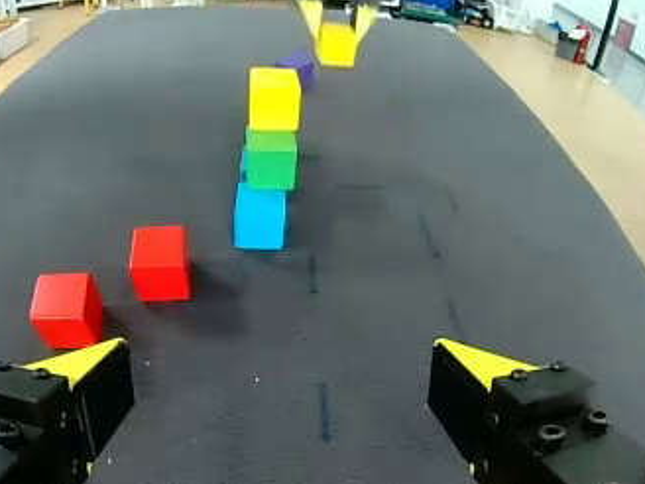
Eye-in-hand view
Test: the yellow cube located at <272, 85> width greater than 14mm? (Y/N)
Y
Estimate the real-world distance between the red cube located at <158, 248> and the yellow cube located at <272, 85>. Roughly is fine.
Roughly 114mm in a straight line.
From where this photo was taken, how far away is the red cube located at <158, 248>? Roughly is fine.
I'd say 214mm.
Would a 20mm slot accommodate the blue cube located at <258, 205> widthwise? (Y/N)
N
